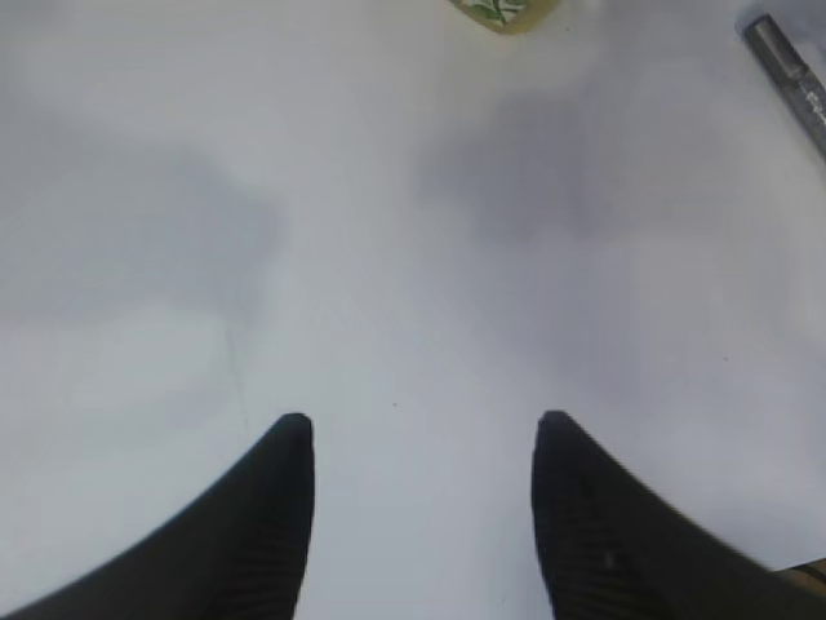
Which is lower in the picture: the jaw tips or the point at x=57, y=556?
the point at x=57, y=556
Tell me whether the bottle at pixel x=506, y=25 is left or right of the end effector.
right
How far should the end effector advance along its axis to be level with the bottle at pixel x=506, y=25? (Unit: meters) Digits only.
0.160
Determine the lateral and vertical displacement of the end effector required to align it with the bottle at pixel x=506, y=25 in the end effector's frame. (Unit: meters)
0.032 right; 0.079 up
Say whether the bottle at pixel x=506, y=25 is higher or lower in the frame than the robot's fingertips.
higher
